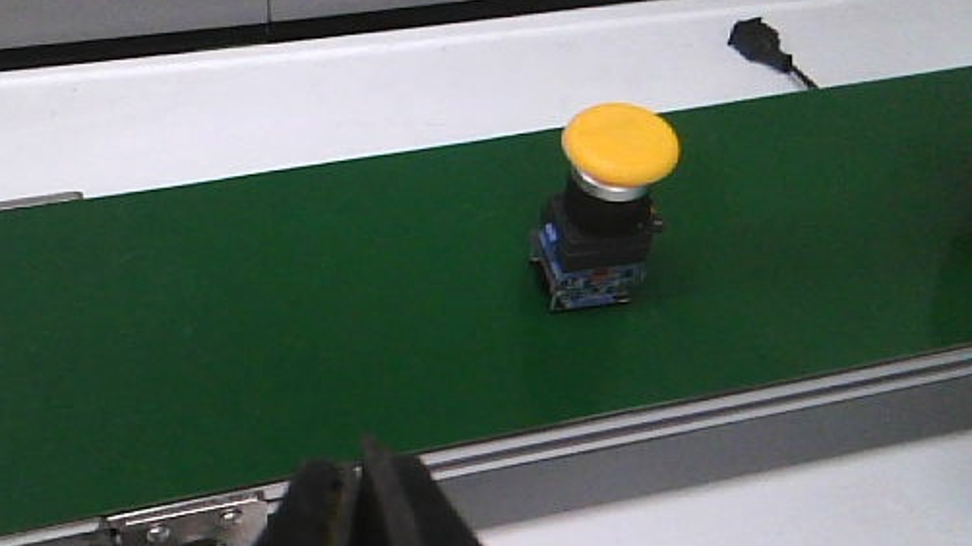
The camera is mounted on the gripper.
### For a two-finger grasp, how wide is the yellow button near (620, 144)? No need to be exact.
Approx. 4 cm.

